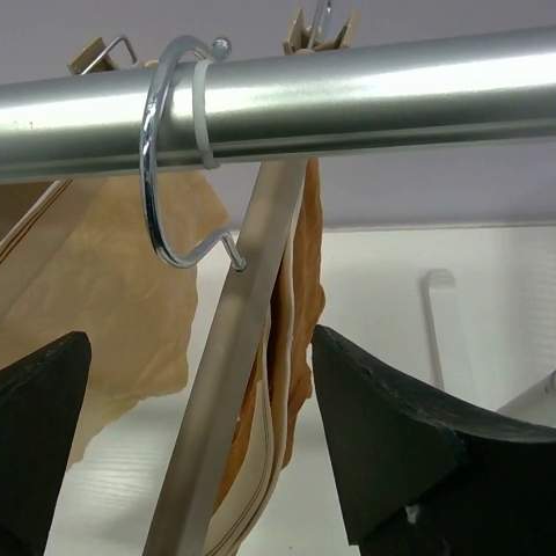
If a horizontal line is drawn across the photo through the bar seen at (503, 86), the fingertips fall below it.
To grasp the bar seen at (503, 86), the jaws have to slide right.
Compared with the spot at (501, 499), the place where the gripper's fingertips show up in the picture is higher.
